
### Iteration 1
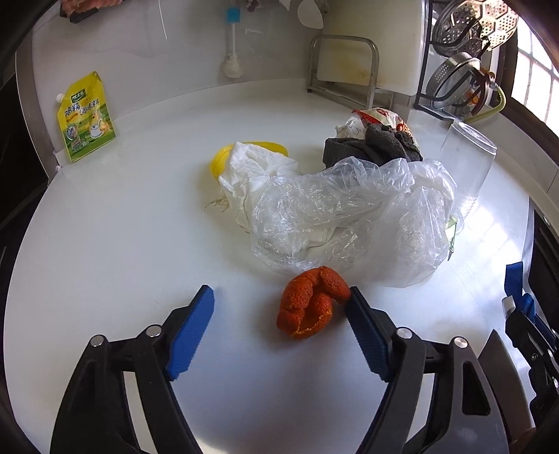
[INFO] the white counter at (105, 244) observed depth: 0.146 metres
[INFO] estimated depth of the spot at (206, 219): 0.166 metres
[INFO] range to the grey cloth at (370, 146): 0.139 metres
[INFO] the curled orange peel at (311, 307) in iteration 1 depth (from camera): 0.103 metres

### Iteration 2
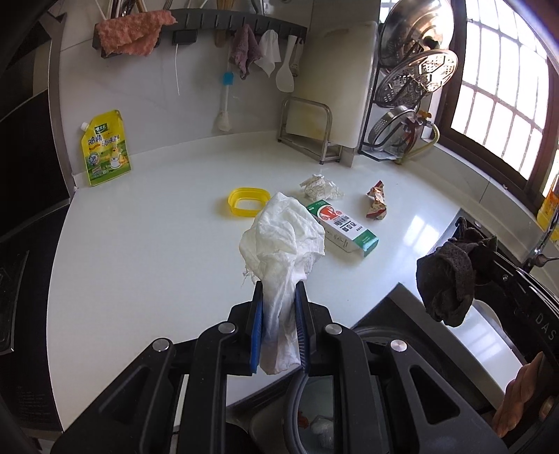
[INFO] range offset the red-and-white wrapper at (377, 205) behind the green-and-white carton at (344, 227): 0.067 metres
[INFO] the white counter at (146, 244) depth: 0.275 metres
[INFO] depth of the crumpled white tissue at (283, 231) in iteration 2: 0.130 metres
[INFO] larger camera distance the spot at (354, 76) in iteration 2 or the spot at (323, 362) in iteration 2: the spot at (354, 76) in iteration 2
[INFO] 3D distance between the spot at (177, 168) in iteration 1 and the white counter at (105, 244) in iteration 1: 0.120 metres
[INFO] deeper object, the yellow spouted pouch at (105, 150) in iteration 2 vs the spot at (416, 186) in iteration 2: the spot at (416, 186) in iteration 2
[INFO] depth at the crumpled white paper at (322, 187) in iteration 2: 0.380 metres
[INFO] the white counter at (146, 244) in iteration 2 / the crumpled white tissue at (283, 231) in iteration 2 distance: 0.247 metres
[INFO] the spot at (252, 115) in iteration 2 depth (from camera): 0.598 metres
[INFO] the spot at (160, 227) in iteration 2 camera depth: 0.307 metres
